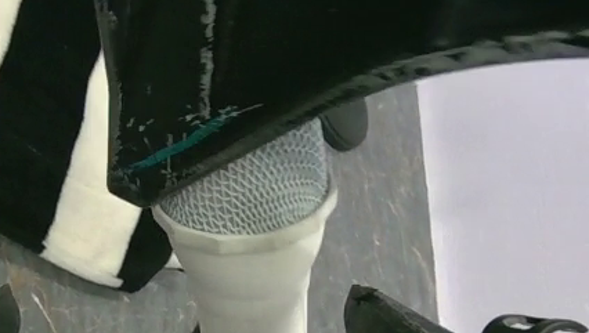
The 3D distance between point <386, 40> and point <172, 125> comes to 5.1 cm.
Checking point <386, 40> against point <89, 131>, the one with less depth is point <386, 40>.
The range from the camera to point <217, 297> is 16.0 cm.
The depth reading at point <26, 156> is 28.8 cm.
